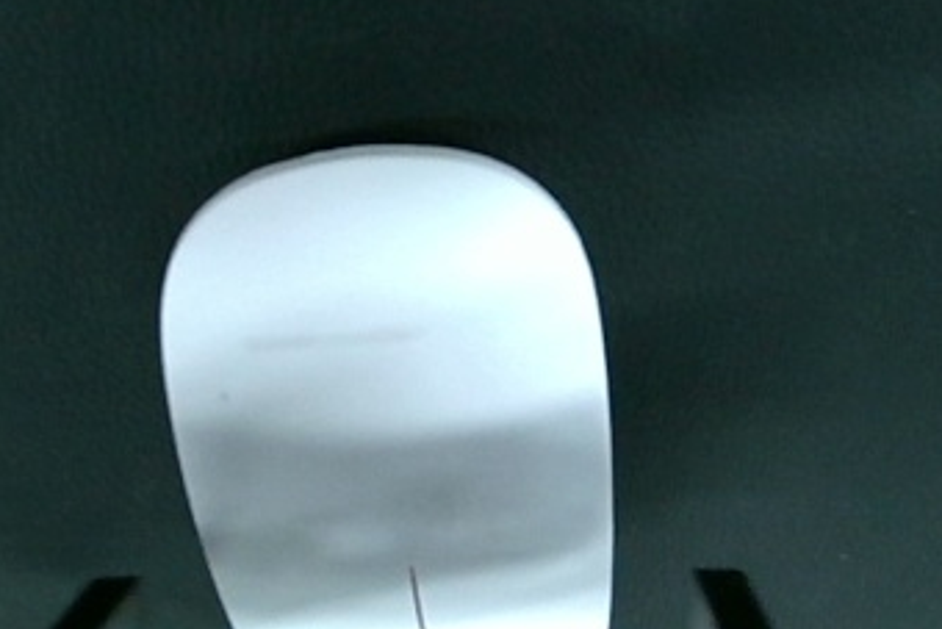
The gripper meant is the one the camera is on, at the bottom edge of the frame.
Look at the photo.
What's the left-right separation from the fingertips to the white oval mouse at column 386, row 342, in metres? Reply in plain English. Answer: To be in line with the white oval mouse, the fingertips should slide 0.003m left.
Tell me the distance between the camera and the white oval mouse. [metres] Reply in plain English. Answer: The white oval mouse appears at a camera distance of 0.138m.
